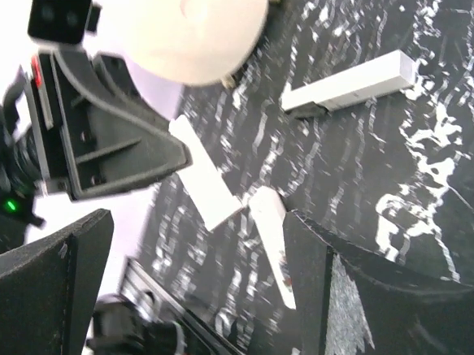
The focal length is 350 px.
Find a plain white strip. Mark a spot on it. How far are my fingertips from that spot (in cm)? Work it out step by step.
Where the fingertips would meet: pixel (195, 218), depth: about 14.9 cm
Plain white strip: pixel (384, 75), depth: about 32.5 cm
Forward = object depth - fingertip depth = 32.5 - 14.9 = 17.6 cm
Right of the fingertips: about 16.6 cm
Down from the fingertips: about -11.1 cm
Total distance = sqrt(forward^2 + right^2 + down^2) = sqrt(17.6^2 + 16.6^2 + (-11.1)^2) = 26.6 cm
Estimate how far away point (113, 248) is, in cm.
79.0
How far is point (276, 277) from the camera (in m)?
0.393
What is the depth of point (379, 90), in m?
0.346
